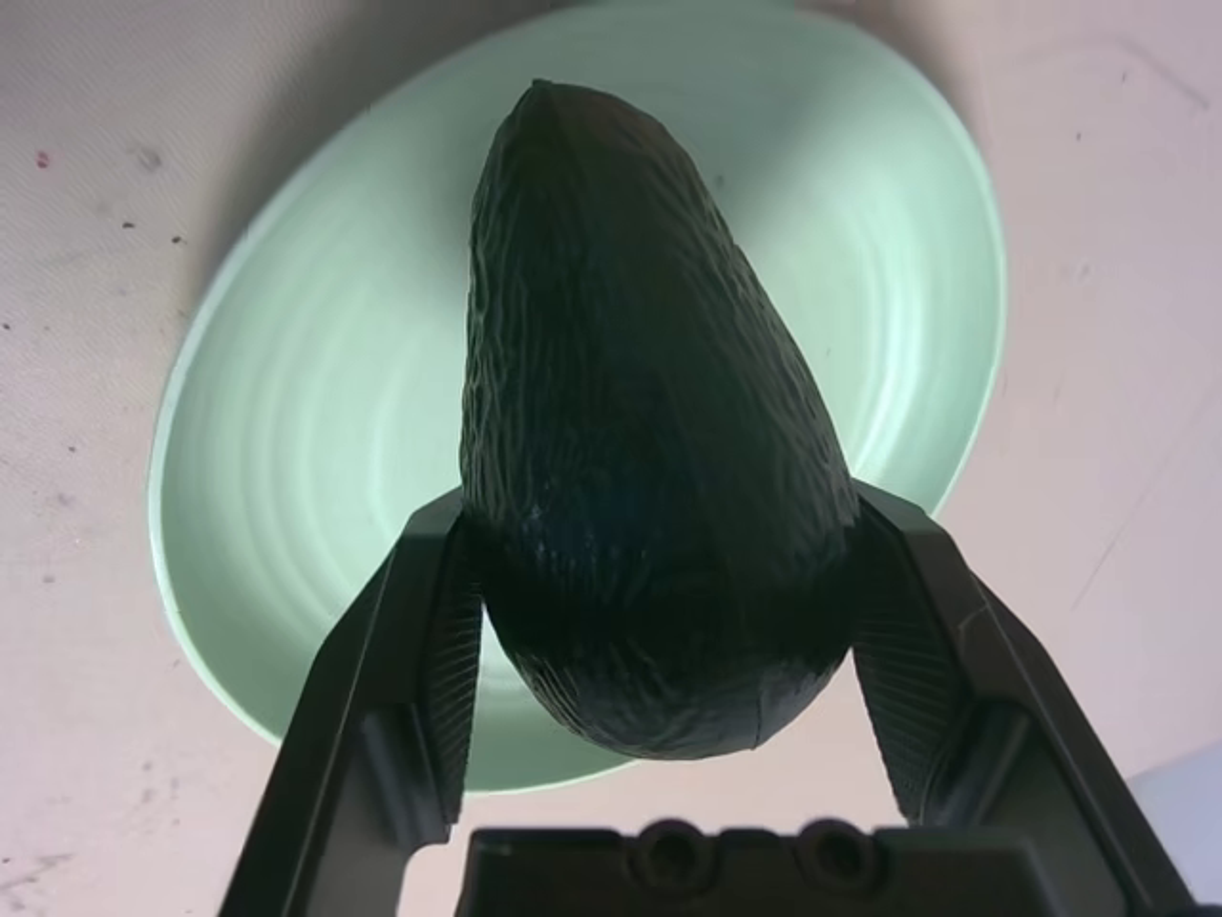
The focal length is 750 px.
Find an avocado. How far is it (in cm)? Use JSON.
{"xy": [659, 497], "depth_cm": 8.4}
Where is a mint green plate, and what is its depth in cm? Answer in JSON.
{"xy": [308, 428], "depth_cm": 15.7}
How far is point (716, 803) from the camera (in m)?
0.305
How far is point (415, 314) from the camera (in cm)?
15.1
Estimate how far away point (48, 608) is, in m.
0.163
